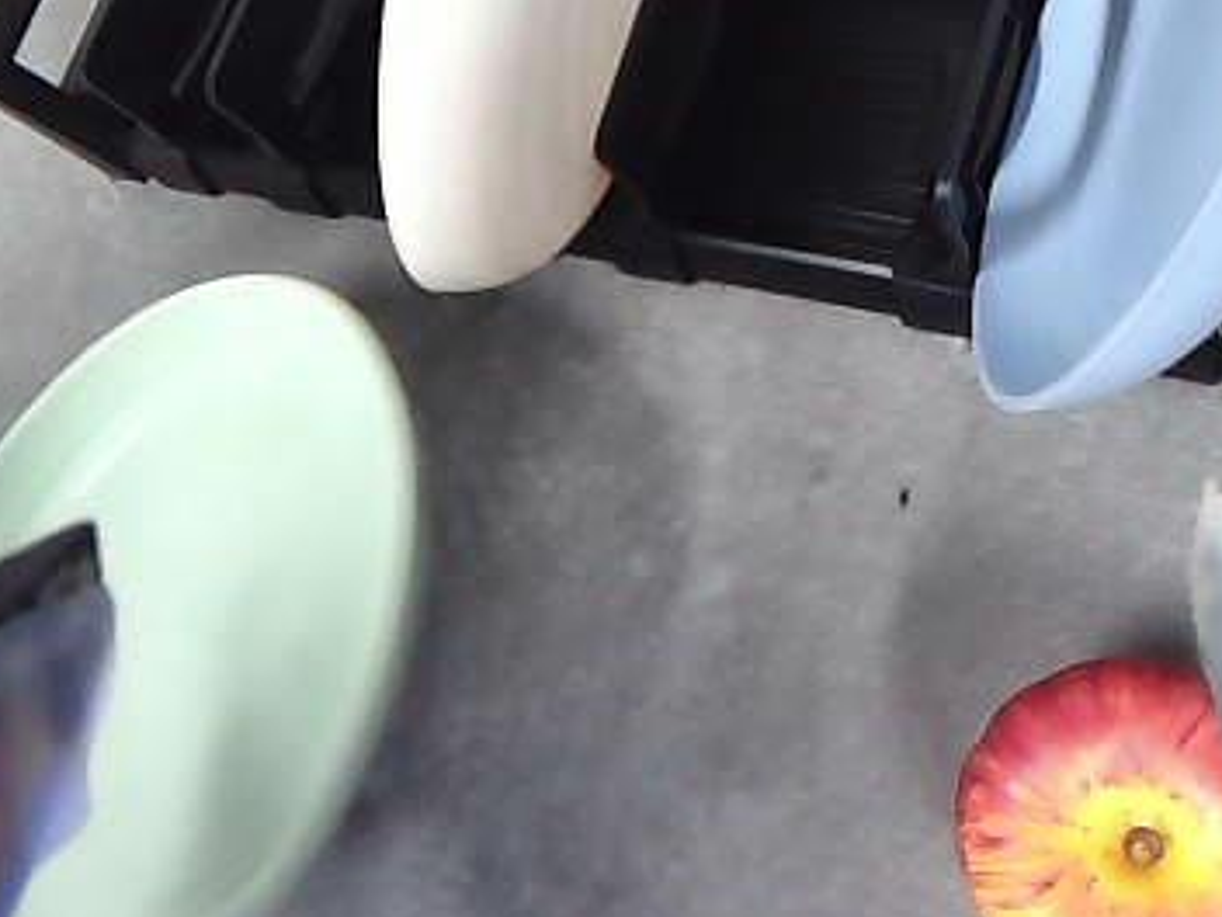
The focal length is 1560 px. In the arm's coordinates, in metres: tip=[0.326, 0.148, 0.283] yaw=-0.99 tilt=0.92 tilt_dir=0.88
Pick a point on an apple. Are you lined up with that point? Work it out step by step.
Apple: at (1126, 845)
Spot straight below the gripper: (1038, 871)
Error right in the picture ≈ 0.017 m
Error up in the picture ≈ 0.004 m
Picture right, in the arm's axes = (cos(yaw), sin(yaw)) = (cos(-0.99), sin(-0.99)) = (0.549, -0.836)
Picture up, in the arm's axes = (-sin(yaw), cos(yaw)) = (0.836, 0.549)
Move = error right * picture right + error up * picture up = 0.017 * (0.549, -0.836) + 0.004 * (0.836, 0.549) = (0.013, -0.012) m
Goal = tip + move = (0.326, 0.148) + (0.013, -0.012) = (0.339, 0.136) m
Distance to move = sqrt(0.013^2 + (-0.012)^2) = 0.018 m
Lined up (within 0.02 m)? 0.018 < 0.02, so yes
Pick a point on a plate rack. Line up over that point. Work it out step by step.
Plate rack: at (817, 78)
Spot straight below the gripper: (1038, 871)
Error right in the picture ≈ -0.047 m
Error up in the picture ≈ 0.222 m
Picture right, in the arm's axes = (cos(yaw), sin(yaw)) = (cos(-0.99), sin(-0.99)) = (0.549, -0.836)
Picture up, in the arm's axes = (-sin(yaw), cos(yaw)) = (0.836, 0.549)
Move = error right * picture right + error up * picture up = -0.047 * (0.549, -0.836) + 0.222 * (0.836, 0.549) = (0.160, 0.161) m
Goal = tip + move = (0.326, 0.148) + (0.160, 0.161) = (0.486, 0.309) m
Distance to move = sqrt(0.160^2 + 0.161^2) = 0.227 m
Lined up before the move (within 0.02 m)? 0.227 >= 0.02, so no
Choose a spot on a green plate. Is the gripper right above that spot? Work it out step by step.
Green plate: at (210, 588)
Spot straight below the gripper: (1038, 871)
Error right in the picture ≈ -0.233 m
Error up in the picture ≈ 0.088 m
Picture right, in the arm's axes = (cos(yaw), sin(yaw)) = (cos(-0.99), sin(-0.99)) = (0.549, -0.836)
Picture up, in the arm's axes = (-sin(yaw), cos(yaw)) = (0.836, 0.549)
Move = error right * picture right + error up * picture up = -0.233 * (0.549, -0.836) + 0.088 * (0.836, 0.549) = (-0.054, 0.243) m
Goal = tip + move = (0.326, 0.148) + (-0.054, 0.243) = (0.272, 0.391) m
Distance to move = sqrt((-0.054)^2 + 0.243^2) = 0.249 m
Lined up (within 0.02 m)? 0.249 >= 0.02, so no
